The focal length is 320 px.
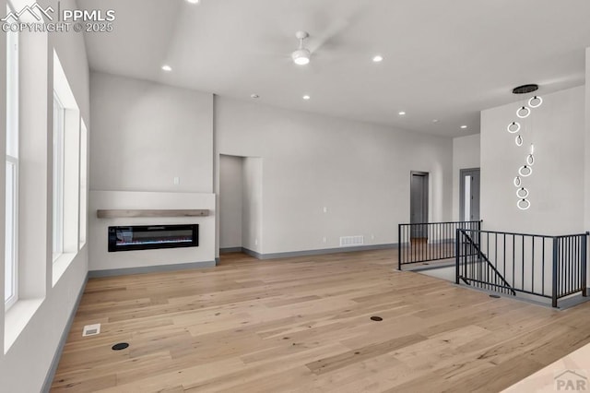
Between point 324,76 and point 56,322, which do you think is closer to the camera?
point 56,322

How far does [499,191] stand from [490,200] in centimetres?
28

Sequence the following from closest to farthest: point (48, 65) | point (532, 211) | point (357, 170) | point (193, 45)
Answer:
point (48, 65)
point (193, 45)
point (532, 211)
point (357, 170)

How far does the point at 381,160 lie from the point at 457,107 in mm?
2438

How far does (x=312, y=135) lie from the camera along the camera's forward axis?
8.06 metres

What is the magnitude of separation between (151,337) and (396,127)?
8.46 metres

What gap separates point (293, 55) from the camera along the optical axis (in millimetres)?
4289

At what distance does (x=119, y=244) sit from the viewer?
5.59 metres

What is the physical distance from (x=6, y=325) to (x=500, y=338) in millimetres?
3793

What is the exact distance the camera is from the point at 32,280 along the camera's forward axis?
205 cm

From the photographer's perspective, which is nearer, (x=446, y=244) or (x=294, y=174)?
(x=294, y=174)

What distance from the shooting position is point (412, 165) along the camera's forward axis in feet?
32.1

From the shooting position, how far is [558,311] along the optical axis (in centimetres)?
389

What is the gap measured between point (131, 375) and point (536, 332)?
148 inches

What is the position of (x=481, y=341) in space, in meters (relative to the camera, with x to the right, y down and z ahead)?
(1.74, 1.35, 3.01)

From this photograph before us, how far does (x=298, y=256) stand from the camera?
7.67 m

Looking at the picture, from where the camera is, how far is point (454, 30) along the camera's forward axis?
4.07 metres

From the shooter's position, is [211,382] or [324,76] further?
[324,76]

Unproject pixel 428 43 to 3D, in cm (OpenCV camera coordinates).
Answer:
(183, -209, 442)

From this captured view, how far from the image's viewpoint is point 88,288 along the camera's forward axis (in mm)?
4758

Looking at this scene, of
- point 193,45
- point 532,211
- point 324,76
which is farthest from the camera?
point 532,211

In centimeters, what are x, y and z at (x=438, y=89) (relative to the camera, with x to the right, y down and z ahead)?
(276, -207, 621)

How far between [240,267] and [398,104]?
195 inches
